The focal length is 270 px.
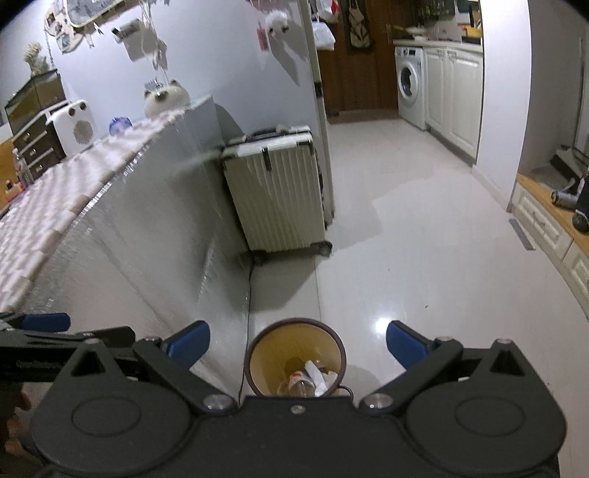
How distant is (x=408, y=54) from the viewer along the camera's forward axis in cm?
189.2

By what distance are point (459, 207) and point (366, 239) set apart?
0.60 metres

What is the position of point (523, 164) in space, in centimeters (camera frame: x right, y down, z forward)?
(119.4, -48.7, 104.0)

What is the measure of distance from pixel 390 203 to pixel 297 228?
0.62m

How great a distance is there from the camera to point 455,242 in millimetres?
1145

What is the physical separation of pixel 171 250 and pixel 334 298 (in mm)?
671

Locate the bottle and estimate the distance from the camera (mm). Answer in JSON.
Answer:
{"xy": [300, 382], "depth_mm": 671}

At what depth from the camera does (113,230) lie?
35.4 cm

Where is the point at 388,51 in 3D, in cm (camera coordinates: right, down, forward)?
(96.7, -224.0, 227.1)

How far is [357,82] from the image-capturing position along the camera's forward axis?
2550mm

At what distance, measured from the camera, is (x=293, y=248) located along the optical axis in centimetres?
120.0

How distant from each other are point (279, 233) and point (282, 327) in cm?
52.9

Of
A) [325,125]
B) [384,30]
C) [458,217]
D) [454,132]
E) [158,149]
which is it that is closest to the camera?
[158,149]

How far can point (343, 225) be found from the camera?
4.450 ft

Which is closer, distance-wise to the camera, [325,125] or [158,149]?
[158,149]

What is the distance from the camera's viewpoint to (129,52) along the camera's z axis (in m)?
0.73

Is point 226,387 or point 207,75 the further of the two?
point 207,75

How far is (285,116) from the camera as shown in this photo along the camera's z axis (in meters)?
1.01
